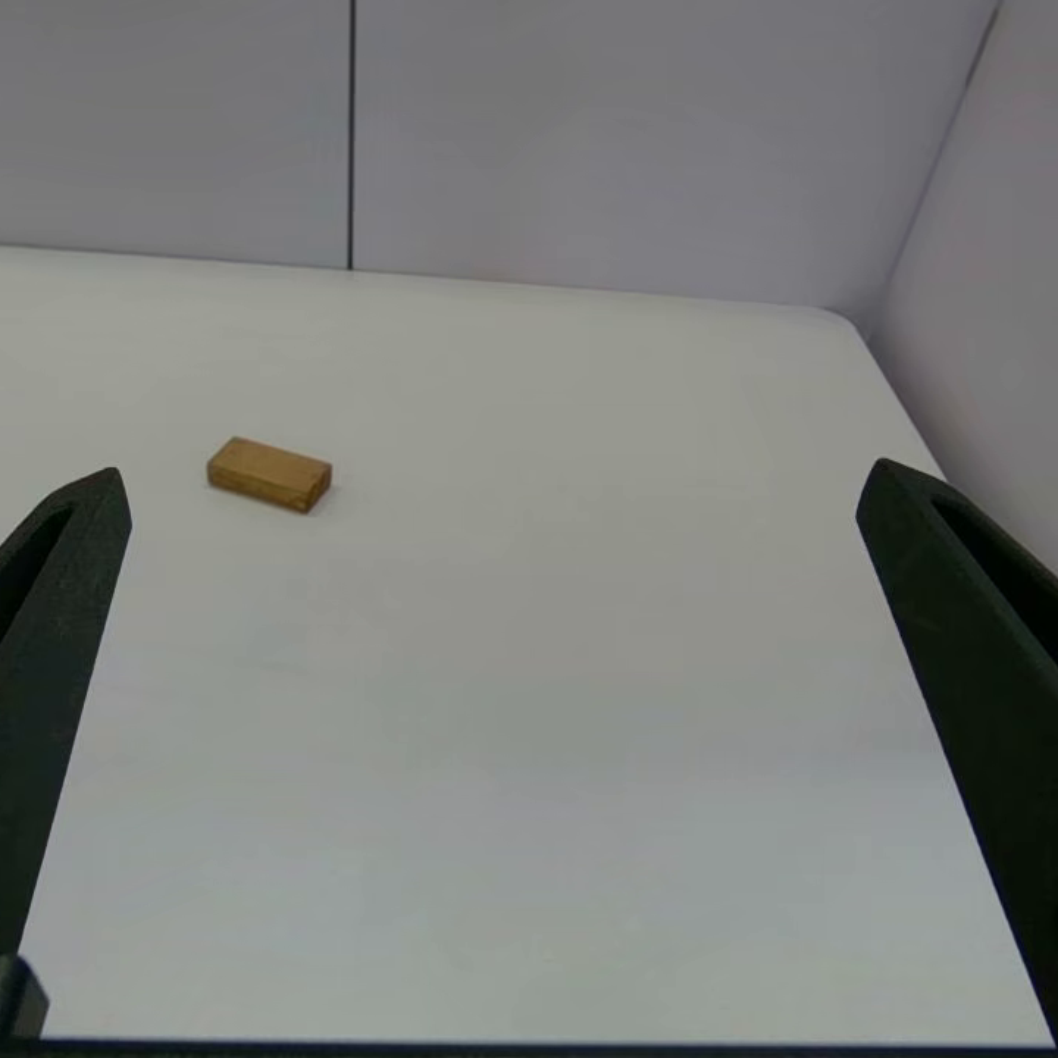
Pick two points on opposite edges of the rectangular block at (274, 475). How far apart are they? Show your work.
Physical span: about 6.1 cm
Endpoints: (212, 457), (325, 490)
Apparent span = sqrt((325 - 212)^2 + (490 - 457)^2) = 118 px
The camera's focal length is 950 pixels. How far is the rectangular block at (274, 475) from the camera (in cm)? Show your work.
Depth = focal length * physical span / apparent span = 950 * 6.1 / 118 = 49.1 cm
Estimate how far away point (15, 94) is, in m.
0.62
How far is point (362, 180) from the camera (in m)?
0.64
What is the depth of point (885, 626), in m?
0.43
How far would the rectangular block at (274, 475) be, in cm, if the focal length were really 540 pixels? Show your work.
Depth = focal length * physical span / apparent span = 540 * 6.1 / 118 = 27.9 cm
